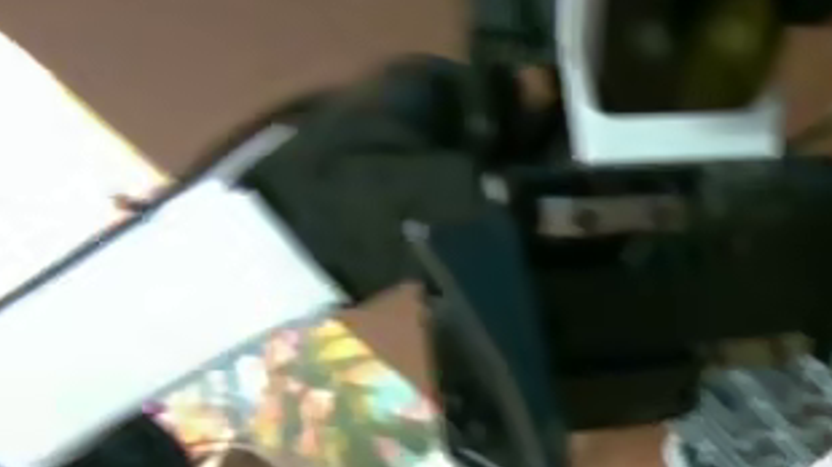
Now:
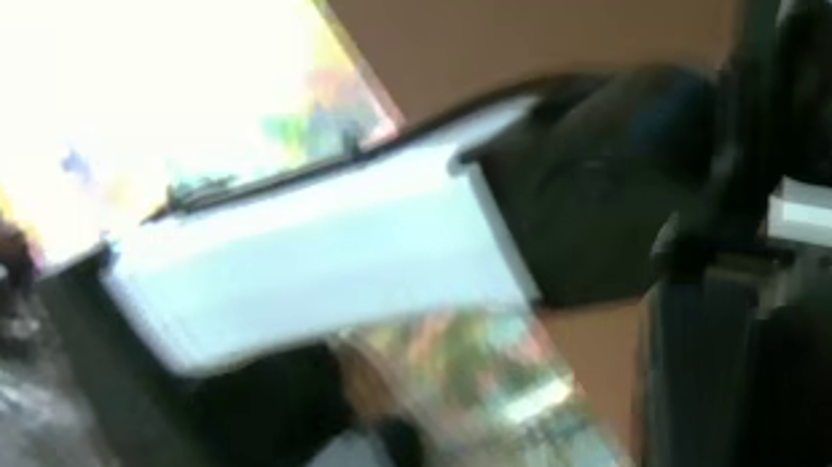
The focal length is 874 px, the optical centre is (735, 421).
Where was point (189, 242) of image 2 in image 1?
out of view
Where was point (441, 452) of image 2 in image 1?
out of view
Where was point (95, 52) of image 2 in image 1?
out of view
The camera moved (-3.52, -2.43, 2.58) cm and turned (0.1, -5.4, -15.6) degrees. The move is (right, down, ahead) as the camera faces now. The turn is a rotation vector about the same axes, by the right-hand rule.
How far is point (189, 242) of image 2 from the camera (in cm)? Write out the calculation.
In image 1: out of view, so can't triangulate
Depth ~ 32.4 cm
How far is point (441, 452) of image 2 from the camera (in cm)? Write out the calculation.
In image 1: out of view, so can't triangulate
Depth ~ 247.4 cm
